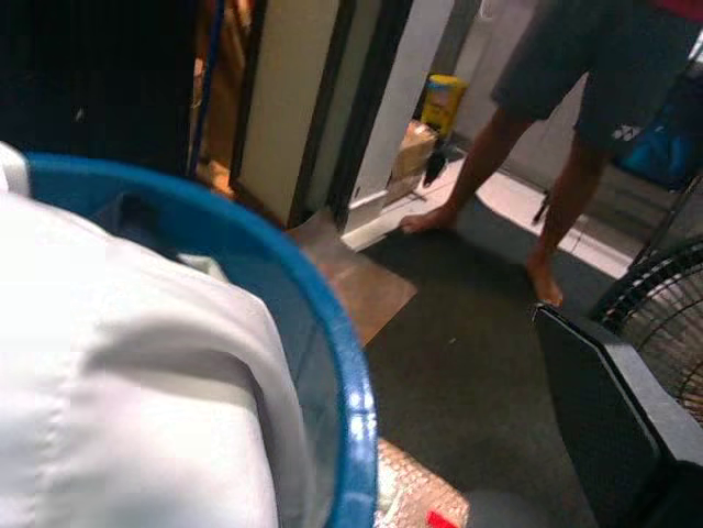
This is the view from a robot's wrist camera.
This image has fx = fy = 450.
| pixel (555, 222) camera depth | 123.9 centimeters. |
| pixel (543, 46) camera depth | 106.5 centimeters. |
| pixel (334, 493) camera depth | 15.5 centimeters. |
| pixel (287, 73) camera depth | 99.9 centimeters. |
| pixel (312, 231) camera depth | 114.0 centimeters. |
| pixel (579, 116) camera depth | 112.8 centimeters. |
